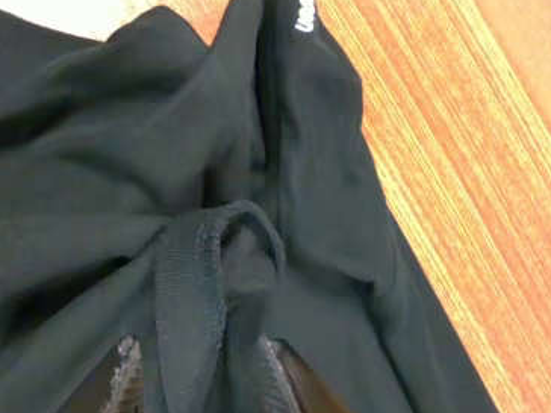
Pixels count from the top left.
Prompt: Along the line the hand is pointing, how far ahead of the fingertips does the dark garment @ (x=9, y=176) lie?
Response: 9.4 centimeters

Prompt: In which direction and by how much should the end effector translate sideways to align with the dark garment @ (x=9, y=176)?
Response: left: 7.6 centimeters

